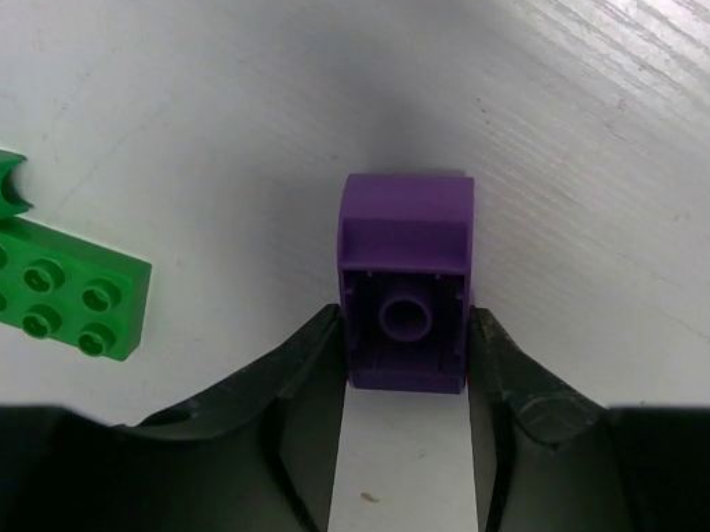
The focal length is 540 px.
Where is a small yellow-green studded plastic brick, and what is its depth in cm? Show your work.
Location: (71, 290)
Edge pixels: (50, 338), (81, 239)
Size in the image = √((81 − 50)² + (338 − 239)²) = 104 px
True size ≈ 3.0 cm
Distance = focal length × true size / size in the image = 540 × 3.0 / 104 = 15.6 cm
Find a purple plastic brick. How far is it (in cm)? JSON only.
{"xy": [405, 224], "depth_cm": 12.2}
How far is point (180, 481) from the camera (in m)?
0.050
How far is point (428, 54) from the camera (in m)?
0.127
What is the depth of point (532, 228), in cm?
14.5
